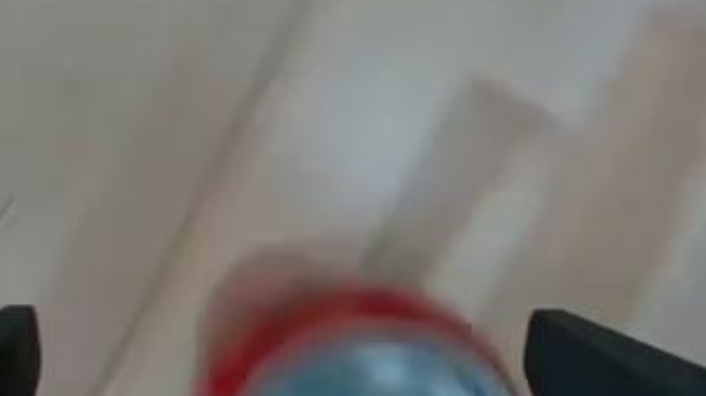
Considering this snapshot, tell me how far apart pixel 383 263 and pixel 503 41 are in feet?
0.268

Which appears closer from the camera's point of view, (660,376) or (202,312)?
(660,376)

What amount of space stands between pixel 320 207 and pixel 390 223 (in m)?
0.024

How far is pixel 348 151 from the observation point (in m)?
0.251

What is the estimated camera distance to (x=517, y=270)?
0.860 feet

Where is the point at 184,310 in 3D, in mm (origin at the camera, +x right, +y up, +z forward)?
(-55, -37, 243)

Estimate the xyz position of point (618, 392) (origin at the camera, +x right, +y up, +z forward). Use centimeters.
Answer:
(2.9, -2.2, 9.2)

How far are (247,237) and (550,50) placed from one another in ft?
0.378

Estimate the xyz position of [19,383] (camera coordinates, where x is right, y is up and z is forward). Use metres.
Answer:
(-0.043, -0.024, 0.092)

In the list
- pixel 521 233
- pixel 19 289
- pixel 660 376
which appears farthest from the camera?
pixel 521 233

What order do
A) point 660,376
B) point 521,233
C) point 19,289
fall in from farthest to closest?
point 521,233 > point 19,289 > point 660,376

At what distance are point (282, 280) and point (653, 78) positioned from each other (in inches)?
5.41

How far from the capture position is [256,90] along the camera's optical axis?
0.244 metres

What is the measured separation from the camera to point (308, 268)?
250 mm

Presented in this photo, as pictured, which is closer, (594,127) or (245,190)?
(245,190)

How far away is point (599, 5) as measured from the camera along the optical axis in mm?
264

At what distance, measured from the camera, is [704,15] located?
0.270m

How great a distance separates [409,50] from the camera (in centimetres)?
25.3

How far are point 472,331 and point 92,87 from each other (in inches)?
5.79

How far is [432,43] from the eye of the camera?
0.254m

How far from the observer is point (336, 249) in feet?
0.824

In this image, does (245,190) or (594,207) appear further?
(594,207)
